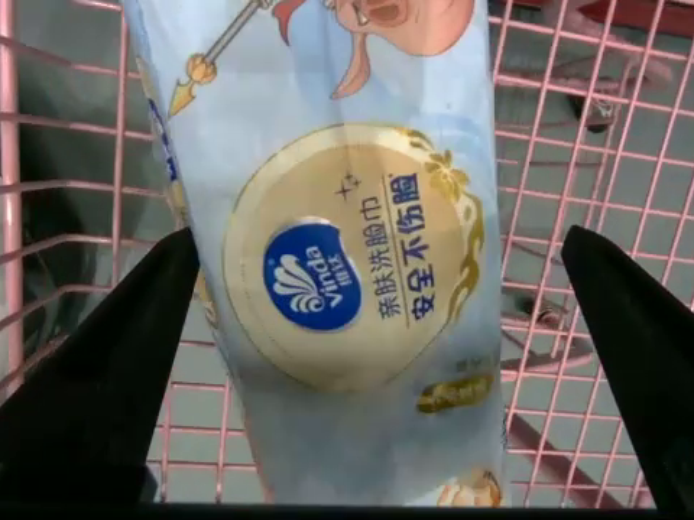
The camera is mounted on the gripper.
which one is more distant the surface at (44,324) or the surface at (75,201) surface at (75,201)
From the camera, how far is the surface at (87,148)? [cm] Digits only. 74.5
How far does the camera sit from the surface at (32,94)? [cm] Digits only. 71.3
